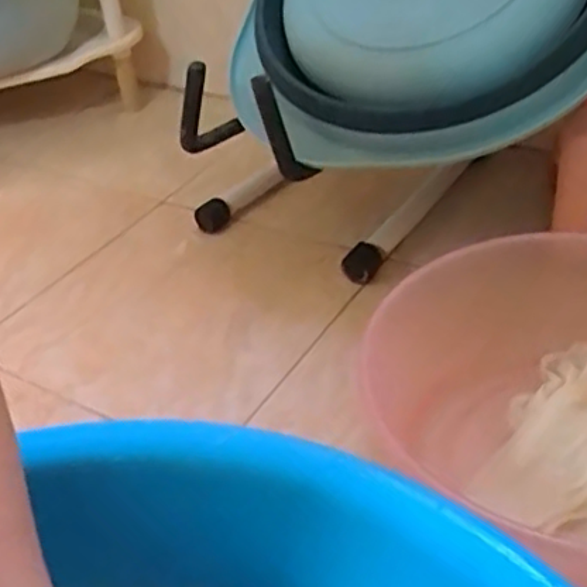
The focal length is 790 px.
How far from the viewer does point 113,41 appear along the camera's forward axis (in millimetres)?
1089

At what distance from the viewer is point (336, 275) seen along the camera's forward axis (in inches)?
30.81

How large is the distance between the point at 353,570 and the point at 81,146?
2.757 feet

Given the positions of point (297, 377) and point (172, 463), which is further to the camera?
point (297, 377)

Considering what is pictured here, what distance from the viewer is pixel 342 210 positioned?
33.92 inches

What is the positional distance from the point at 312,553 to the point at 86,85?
103.9cm

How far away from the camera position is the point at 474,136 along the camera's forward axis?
0.64m

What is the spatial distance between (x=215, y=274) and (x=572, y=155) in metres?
0.38

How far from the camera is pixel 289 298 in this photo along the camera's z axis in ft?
2.56

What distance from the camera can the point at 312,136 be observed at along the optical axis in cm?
71.5

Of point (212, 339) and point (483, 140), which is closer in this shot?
point (483, 140)

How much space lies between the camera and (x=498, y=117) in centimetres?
63.7

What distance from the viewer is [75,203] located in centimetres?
96.4

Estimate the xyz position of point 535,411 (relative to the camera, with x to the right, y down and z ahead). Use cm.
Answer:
(17.5, 8.5, 57.4)

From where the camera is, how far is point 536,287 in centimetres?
68.0

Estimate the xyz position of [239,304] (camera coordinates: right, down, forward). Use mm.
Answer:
(-53, 10, 775)

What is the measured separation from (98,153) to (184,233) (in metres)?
0.27

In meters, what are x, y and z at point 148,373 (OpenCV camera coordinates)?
(-0.128, 0.070, 0.703)

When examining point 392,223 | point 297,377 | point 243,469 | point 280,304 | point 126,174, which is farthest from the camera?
point 126,174

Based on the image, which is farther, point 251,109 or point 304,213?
point 304,213

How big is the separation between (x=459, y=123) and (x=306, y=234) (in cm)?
25.5

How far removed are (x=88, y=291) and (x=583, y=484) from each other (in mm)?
503

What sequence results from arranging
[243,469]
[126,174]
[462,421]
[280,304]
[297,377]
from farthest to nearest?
[126,174], [280,304], [297,377], [462,421], [243,469]
